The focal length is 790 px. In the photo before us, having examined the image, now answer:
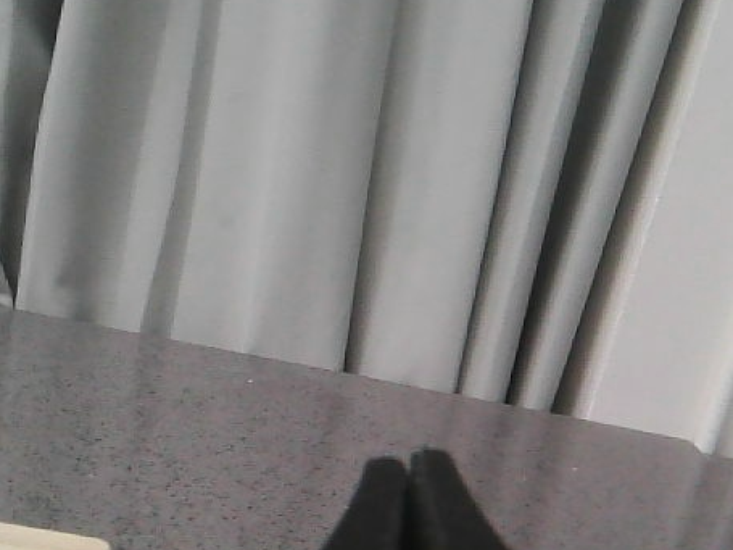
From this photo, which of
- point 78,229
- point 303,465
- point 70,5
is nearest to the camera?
point 303,465

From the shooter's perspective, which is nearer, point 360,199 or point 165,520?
point 165,520

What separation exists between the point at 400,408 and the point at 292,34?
334 mm

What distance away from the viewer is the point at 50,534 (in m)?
0.39

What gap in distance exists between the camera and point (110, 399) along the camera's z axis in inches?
23.07

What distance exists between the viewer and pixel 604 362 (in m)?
0.74

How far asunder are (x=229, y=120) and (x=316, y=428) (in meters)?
0.29

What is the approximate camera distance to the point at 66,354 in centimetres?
64.7

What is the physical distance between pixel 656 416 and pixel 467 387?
7.45 inches

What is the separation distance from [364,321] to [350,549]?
0.67 metres

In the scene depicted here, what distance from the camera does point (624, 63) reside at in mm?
690

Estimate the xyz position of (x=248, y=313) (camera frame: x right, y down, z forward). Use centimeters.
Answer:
(-10.8, 3.6, 73.2)

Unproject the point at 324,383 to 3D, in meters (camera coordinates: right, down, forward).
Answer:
(-0.037, 0.096, 0.704)

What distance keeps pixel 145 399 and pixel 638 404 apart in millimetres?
459

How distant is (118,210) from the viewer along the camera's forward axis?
2.388 ft

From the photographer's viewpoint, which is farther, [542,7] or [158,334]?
[158,334]

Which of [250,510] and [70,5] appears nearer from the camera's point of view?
[250,510]

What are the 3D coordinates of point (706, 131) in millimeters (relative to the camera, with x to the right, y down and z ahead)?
(304, -128, 695)

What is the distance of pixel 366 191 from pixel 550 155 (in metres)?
0.17

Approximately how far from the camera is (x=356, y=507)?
0.10 meters

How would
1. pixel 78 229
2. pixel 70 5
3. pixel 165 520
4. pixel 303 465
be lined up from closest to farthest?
pixel 165 520 → pixel 303 465 → pixel 70 5 → pixel 78 229

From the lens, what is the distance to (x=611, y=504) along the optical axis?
58.9 centimetres

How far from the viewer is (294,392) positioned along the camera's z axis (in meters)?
0.67
